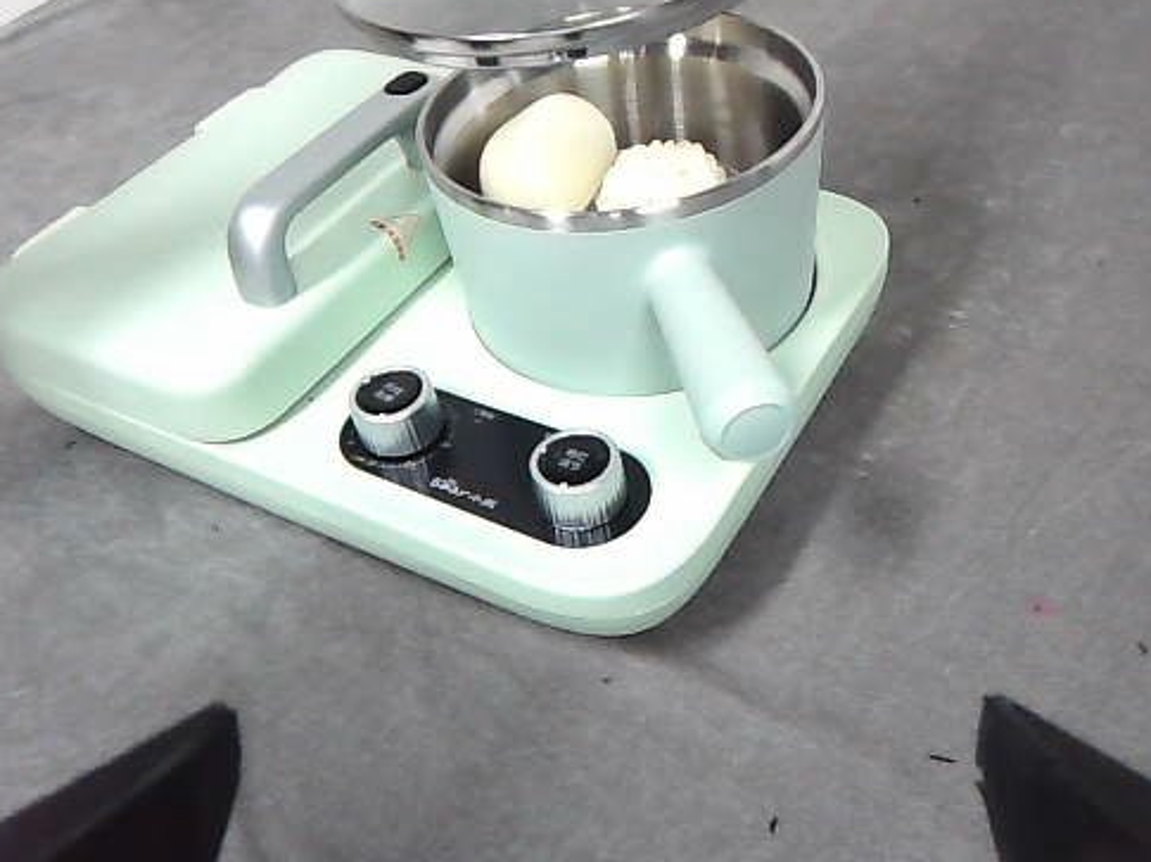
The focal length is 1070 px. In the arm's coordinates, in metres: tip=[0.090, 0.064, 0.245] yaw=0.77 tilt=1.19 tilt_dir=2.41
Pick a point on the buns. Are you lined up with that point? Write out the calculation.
Buns: at (601, 157)
Spot straight below the gripper: below the image
Gap right in the image ≈ -0.021 m
Gap up in the image ≈ 0.338 m
Image right, in the arm's axes = (cos(yaw), sin(yaw)) = (cos(0.77), sin(0.77)) = (0.718, 0.696)
Image up, in the arm's axes = (-sin(yaw), cos(yaw)) = (-0.696, 0.718)
Move = gap right × image right + gap up × image up = -0.021 × (0.718, 0.696) + 0.338 × (-0.696, 0.718) = (-0.250, 0.228) m
New position = tip + move = (0.090, 0.064) + (-0.250, 0.228) = (-0.160, 0.292) m
Distance to move = √((-0.250)² + 0.228²) = 0.338 m
Lined up (within 0.02 m)? 0.338 ≥ 0.02, so no
